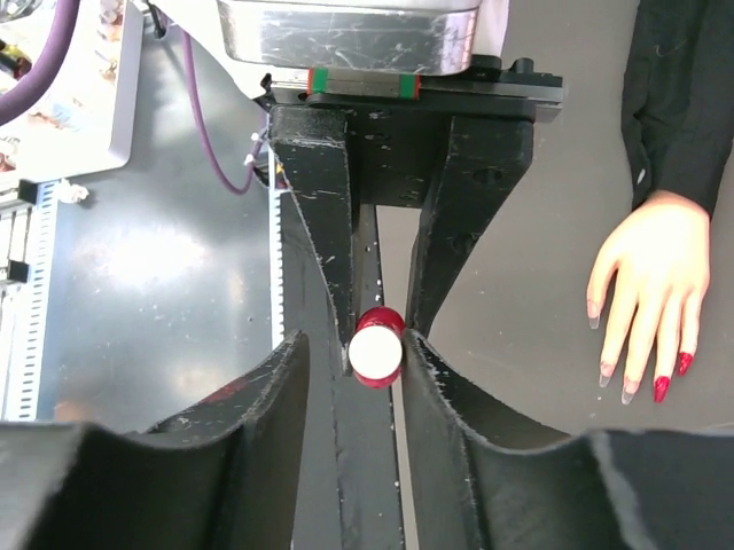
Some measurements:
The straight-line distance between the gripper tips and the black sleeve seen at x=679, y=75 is 446 millimetres.
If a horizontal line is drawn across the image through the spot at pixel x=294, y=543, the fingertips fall above it.
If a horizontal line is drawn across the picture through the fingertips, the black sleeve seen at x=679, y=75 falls above it.
